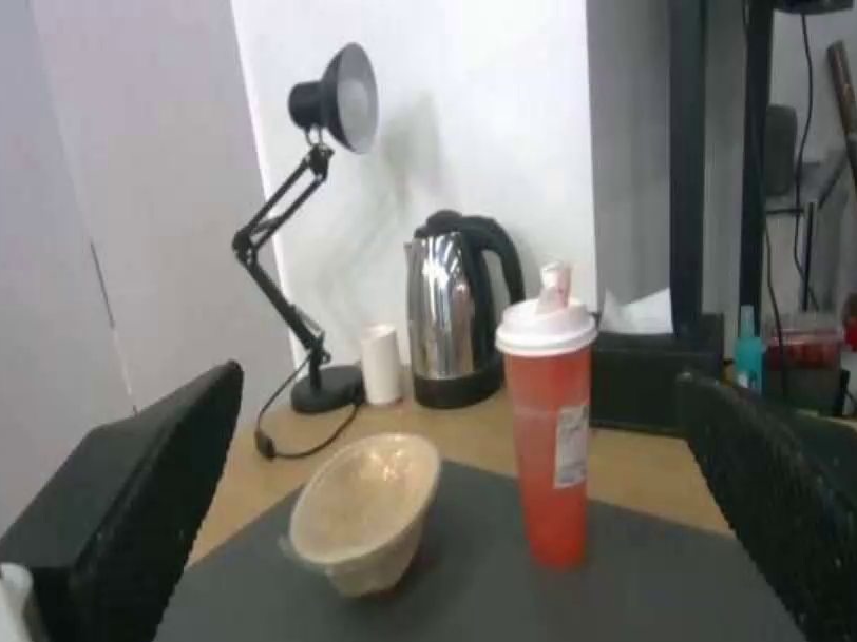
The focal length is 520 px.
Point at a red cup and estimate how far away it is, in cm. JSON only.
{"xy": [550, 443], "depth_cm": 45.9}
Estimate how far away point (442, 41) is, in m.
0.869
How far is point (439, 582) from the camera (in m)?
0.515
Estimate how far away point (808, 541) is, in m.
0.082
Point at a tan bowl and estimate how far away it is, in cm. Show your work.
Position in the image: (366, 506)
Edge pixels: (335, 588), (387, 432)
Span in pixels = √((387 − 335)² + (588 − 432)²) = 164 px
Actual span ≈ 18.4 cm
Depth = focal length × actual span ÷ span in pixels = 520 × 18.4 ÷ 164 = 58.3 cm
